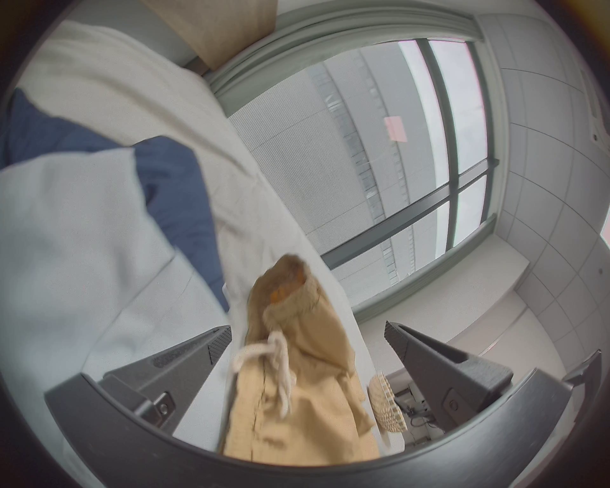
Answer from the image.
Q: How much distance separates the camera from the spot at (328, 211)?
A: 128 cm
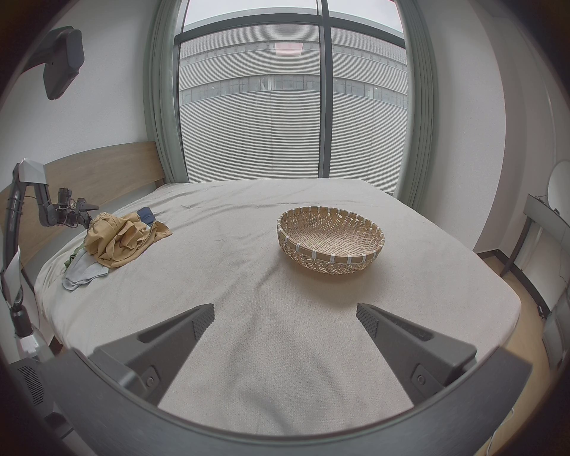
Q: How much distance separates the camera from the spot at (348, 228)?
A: 48 cm
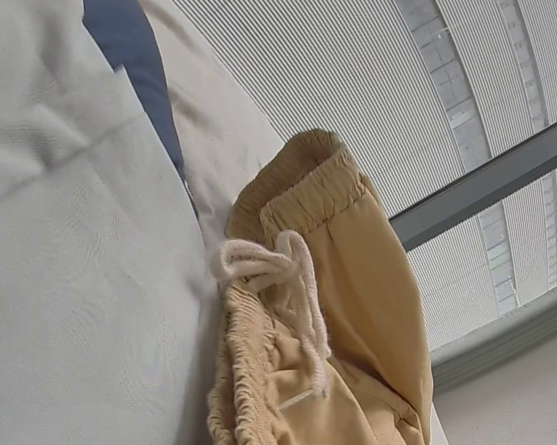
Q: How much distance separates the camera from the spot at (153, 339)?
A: 11 cm
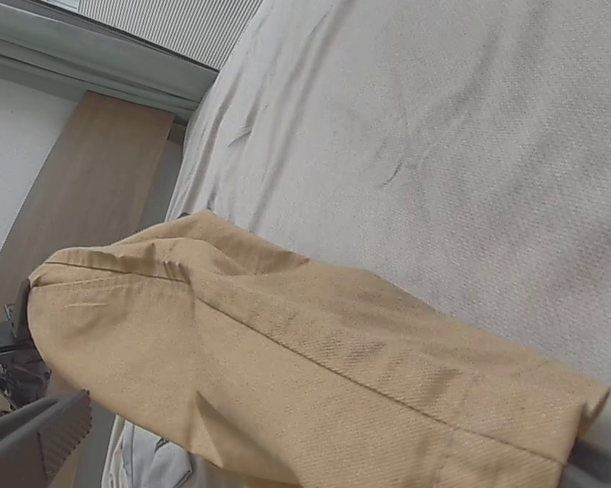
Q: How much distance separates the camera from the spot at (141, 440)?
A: 52 cm
